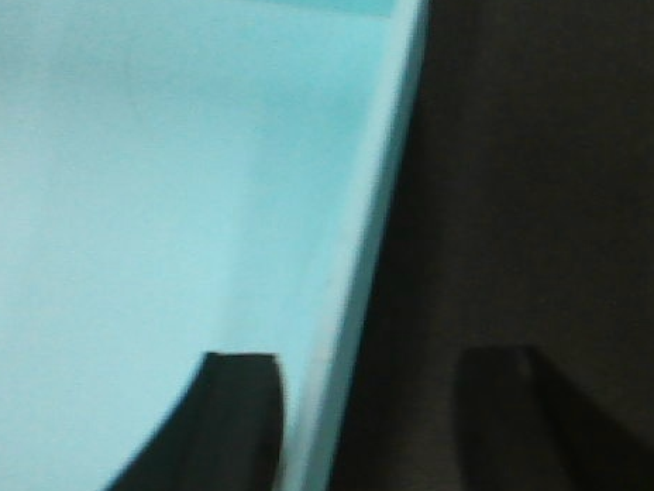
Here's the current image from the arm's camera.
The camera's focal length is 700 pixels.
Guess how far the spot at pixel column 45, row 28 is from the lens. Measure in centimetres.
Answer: 24.7 centimetres.
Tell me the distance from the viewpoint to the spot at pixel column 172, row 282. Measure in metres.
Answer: Estimated at 0.230 metres.
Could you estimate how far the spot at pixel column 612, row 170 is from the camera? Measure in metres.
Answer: About 0.210 metres.
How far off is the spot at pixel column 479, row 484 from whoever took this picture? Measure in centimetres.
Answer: The spot at pixel column 479, row 484 sits about 9.1 centimetres away.
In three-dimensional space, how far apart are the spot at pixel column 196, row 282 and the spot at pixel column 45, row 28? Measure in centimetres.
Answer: It's about 10.6 centimetres.
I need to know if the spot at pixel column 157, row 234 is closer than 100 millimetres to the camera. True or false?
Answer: False
